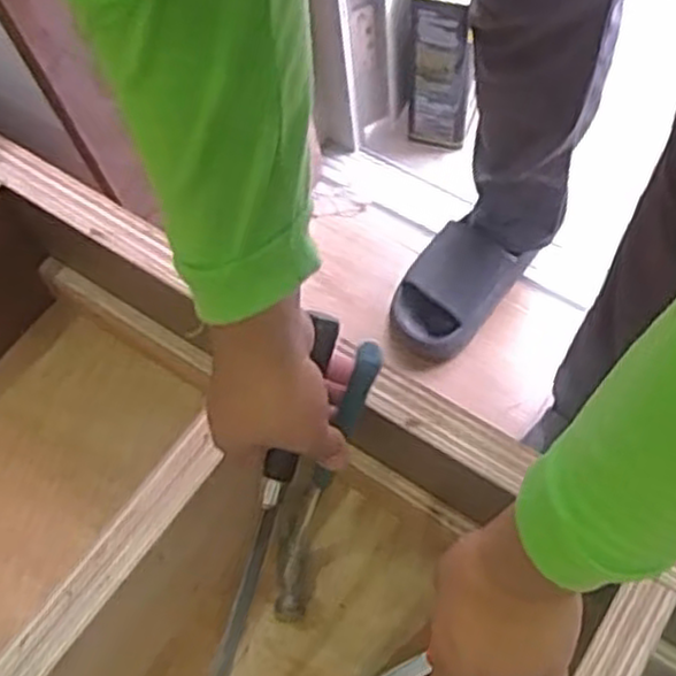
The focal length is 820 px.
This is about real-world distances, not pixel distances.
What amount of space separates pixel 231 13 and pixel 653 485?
0.252 m

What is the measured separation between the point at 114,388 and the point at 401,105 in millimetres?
635

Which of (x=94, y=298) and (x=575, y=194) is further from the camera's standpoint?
(x=575, y=194)

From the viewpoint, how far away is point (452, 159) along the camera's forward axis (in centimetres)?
124.3

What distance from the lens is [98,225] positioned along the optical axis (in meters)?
0.671

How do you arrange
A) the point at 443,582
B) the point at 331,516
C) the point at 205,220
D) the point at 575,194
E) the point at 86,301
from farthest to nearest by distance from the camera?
the point at 575,194 → the point at 86,301 → the point at 331,516 → the point at 443,582 → the point at 205,220

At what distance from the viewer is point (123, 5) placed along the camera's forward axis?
0.334m

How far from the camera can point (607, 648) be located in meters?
0.484

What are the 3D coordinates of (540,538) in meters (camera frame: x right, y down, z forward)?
(0.099, 0.098, 0.389)

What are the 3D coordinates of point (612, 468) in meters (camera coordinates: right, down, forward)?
(0.116, 0.055, 0.336)

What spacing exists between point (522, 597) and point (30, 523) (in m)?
0.453

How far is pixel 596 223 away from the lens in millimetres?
989

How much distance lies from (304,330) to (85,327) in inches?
15.76

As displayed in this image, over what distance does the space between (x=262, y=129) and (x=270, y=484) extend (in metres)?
0.244

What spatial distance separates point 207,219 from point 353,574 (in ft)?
1.239

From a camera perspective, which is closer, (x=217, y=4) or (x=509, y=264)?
(x=217, y=4)

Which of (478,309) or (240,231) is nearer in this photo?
(240,231)

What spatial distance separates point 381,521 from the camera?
0.685 metres

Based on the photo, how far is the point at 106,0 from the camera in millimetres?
334

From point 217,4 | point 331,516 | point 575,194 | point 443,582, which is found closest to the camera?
point 217,4

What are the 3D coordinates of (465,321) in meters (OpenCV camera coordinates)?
(0.154, -0.020, 0.988)

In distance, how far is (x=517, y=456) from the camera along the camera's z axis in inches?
21.54

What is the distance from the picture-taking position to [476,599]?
45.2 centimetres
